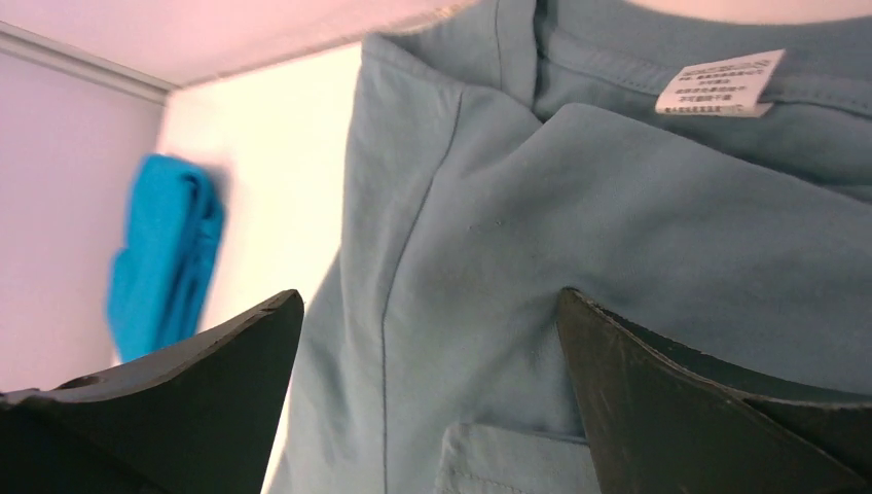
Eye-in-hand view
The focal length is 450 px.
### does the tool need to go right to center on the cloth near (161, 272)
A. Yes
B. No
B

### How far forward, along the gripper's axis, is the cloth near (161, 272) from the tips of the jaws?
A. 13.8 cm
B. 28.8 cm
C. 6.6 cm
A

